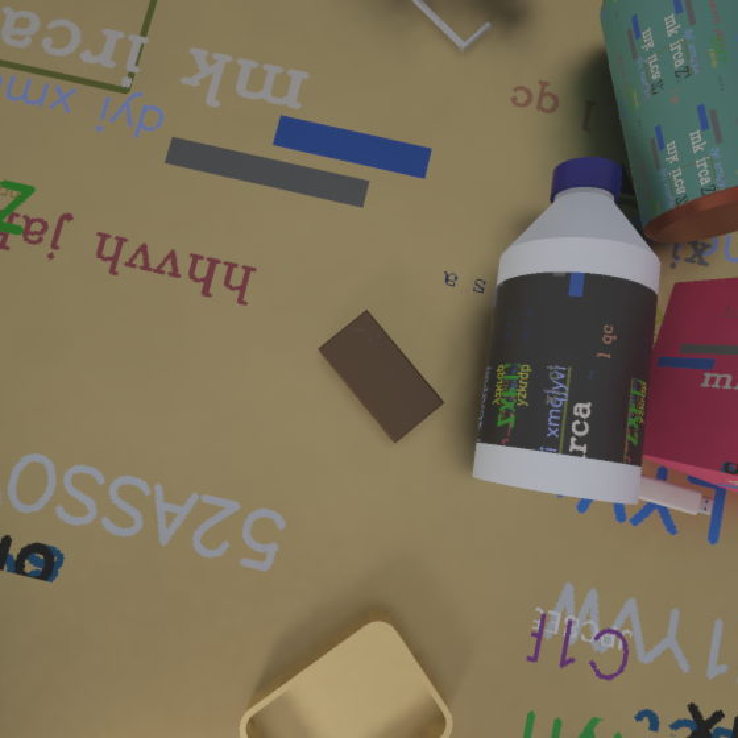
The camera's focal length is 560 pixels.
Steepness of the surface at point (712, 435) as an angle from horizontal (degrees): 63
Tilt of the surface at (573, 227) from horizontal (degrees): 42
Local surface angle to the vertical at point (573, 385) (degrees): 78
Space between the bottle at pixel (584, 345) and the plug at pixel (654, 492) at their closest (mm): 16
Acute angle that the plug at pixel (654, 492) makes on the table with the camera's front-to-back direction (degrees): 74
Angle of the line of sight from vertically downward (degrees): 6
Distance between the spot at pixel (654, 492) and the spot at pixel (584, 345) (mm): 104
